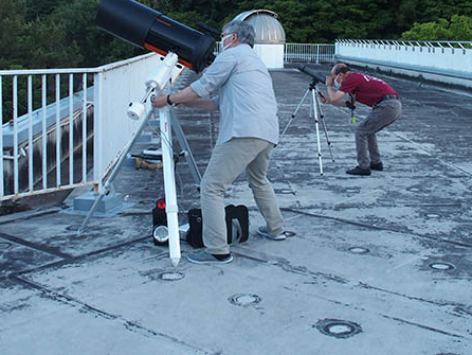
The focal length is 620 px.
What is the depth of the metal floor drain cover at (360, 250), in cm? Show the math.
Edge pixels: (348, 249), (369, 251)
Real size ≈ 14.8 cm
Size in the image = √((369 − 348)² + (251 − 249)²) = 21 px
Distance = focal length × real size / size in the image = 620 × 14.8 / 21 = 437.0 cm
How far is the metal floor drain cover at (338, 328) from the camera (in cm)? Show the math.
Edge pixels: (315, 324), (361, 332)
Real size ≈ 23.7 cm
Size in the image = √((361 − 315)² + (332 − 324)²) = 47 px
Distance = focal length × real size / size in the image = 620 × 23.7 / 47 = 312.6 cm
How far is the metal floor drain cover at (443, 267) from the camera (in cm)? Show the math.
Edge pixels: (429, 265), (454, 267)
Real size ≈ 16.8 cm
Size in the image = √((454 − 429)² + (267 − 265)²) = 25 px
Distance = focal length × real size / size in the image = 620 × 16.8 / 25 = 416.6 cm
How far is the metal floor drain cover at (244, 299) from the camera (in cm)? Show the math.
Edge pixels: (228, 300), (260, 300)
Real size ≈ 18.3 cm
Size in the image = 260 − 228 = 32 px
Distance = focal length × real size / size in the image = 620 × 18.3 / 32 = 354.6 cm
